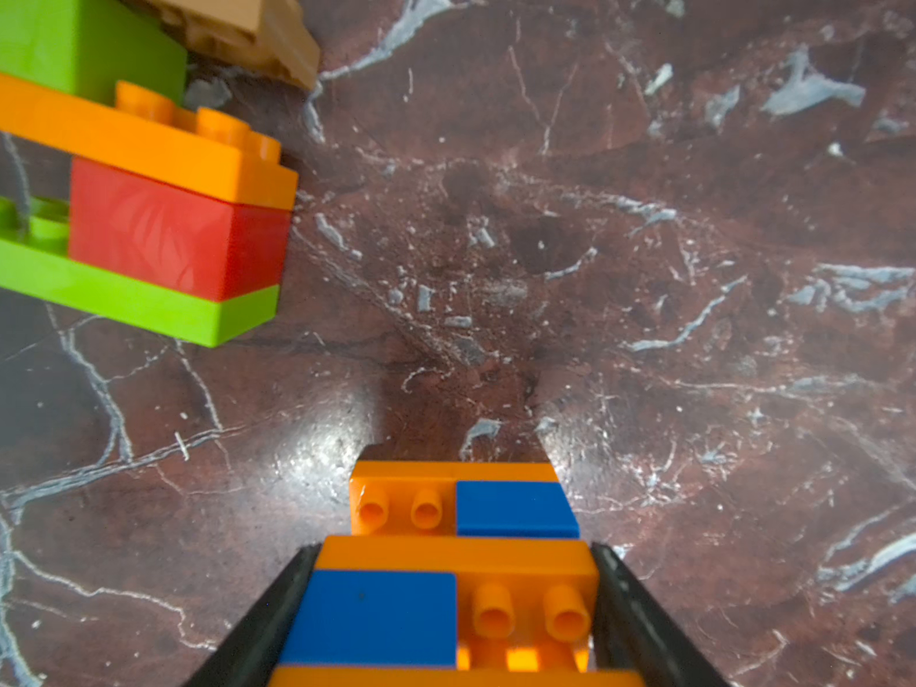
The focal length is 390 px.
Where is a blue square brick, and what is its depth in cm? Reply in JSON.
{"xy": [370, 619], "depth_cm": 7.1}
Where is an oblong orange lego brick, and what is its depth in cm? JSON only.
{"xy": [145, 138], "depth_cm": 7.5}
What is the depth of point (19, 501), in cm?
12.9
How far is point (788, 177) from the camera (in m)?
0.107
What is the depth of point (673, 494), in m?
0.130
